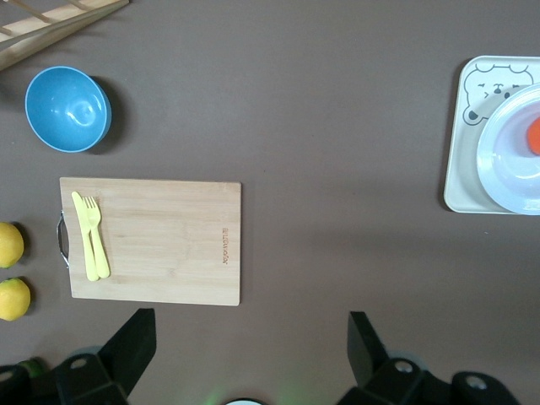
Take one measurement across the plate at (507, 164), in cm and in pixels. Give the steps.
True size ~ 19.5 cm
Opposite edges: (508, 99), (508, 209)
Size in pixels = 209 - 99 = 110 px
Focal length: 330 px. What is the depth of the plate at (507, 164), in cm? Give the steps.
Distance from the camera = focal length * true size / size in pixels = 330 * 19.5 / 110 = 58.5 cm
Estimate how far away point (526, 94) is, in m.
0.532
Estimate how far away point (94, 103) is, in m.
0.557
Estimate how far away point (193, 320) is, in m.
0.651
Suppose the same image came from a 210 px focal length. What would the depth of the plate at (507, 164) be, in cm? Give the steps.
Distance from the camera = focal length * true size / size in pixels = 210 * 19.5 / 110 = 37.2 cm
